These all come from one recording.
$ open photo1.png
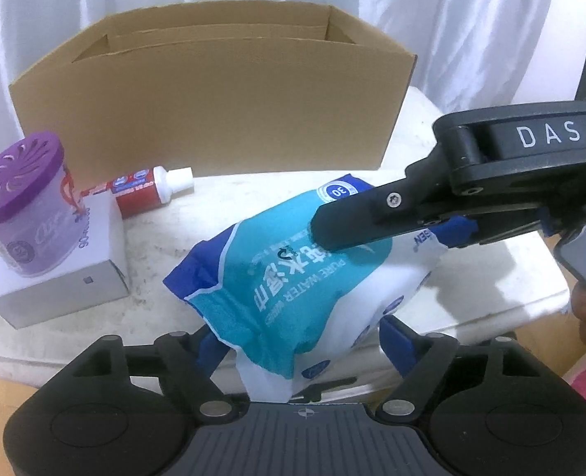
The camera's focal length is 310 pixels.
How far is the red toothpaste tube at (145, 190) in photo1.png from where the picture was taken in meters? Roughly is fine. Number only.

0.18

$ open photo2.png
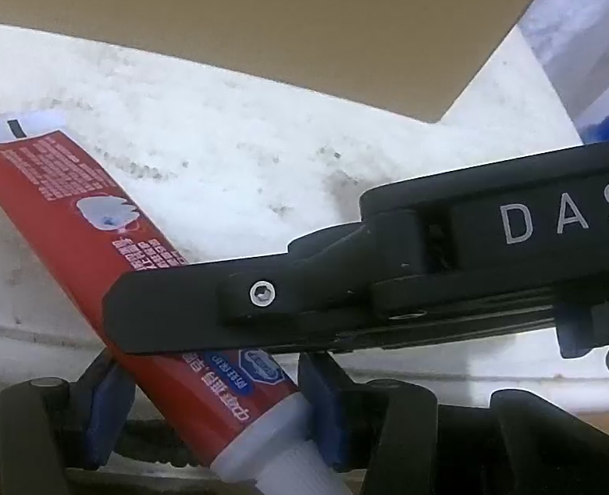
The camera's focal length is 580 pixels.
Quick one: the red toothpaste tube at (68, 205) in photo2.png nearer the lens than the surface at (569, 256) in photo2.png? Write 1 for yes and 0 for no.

0

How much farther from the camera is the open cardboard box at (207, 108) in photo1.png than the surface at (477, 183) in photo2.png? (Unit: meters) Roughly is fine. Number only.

0.11

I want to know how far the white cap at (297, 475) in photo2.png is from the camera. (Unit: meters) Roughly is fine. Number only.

0.11

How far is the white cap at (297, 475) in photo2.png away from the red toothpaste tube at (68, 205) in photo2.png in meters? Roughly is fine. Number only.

0.08

